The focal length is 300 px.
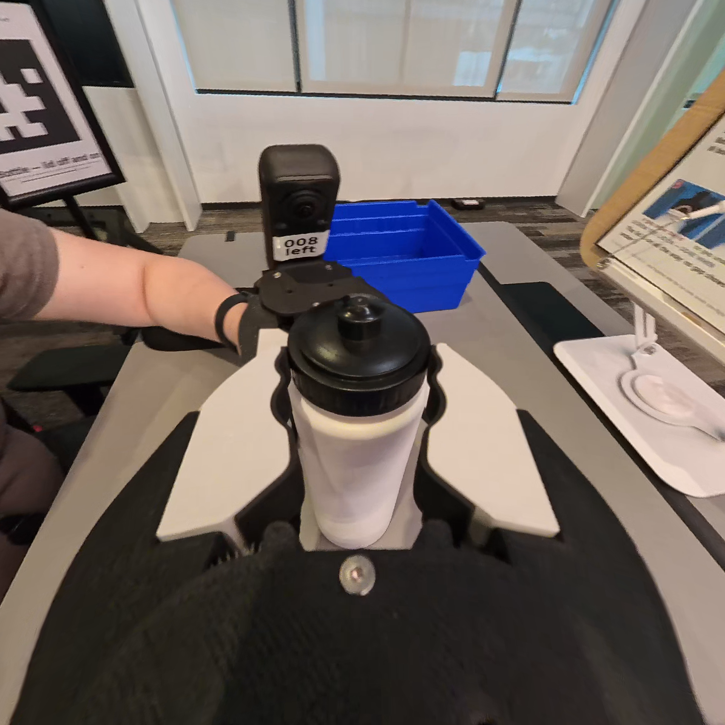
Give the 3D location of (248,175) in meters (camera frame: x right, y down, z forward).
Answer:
(-0.925, -1.516, 2.464)

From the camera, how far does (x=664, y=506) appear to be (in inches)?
11.65

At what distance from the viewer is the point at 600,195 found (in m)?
2.895

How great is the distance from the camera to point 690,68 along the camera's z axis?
2210mm

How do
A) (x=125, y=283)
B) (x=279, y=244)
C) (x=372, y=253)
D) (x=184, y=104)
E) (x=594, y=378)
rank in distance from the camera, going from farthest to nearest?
(x=184, y=104), (x=372, y=253), (x=594, y=378), (x=125, y=283), (x=279, y=244)

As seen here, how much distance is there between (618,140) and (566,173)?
492mm

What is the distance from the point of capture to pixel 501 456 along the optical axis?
7.6 cm

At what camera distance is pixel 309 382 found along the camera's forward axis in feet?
0.408

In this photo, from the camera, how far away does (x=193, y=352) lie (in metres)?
0.421

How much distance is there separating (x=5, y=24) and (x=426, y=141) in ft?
8.630

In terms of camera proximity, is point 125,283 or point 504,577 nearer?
point 504,577

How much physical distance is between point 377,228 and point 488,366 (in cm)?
33.6

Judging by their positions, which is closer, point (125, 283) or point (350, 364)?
point (350, 364)

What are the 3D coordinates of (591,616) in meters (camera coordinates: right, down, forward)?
(0.037, 0.041, 0.049)

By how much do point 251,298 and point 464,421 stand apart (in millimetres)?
182

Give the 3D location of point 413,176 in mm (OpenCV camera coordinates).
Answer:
(454, -1654, 2700)

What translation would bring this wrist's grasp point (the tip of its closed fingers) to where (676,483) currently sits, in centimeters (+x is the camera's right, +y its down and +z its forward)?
(31.8, 12.8, 16.2)

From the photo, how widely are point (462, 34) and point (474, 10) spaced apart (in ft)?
0.425

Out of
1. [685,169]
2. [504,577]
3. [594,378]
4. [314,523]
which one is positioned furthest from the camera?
[594,378]

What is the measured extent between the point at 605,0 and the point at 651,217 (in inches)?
132.99

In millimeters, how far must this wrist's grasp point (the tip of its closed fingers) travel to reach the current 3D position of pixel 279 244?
114

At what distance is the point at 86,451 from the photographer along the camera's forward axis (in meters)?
0.318

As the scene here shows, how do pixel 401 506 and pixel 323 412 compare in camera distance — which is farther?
pixel 401 506

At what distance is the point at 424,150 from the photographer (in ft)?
8.452

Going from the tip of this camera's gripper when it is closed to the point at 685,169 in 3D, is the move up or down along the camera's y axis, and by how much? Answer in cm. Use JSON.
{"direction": "up", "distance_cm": 18.2}

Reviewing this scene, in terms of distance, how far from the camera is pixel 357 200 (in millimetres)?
2748

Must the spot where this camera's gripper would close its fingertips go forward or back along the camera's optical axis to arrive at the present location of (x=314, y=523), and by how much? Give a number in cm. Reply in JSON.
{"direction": "forward", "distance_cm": 12.9}
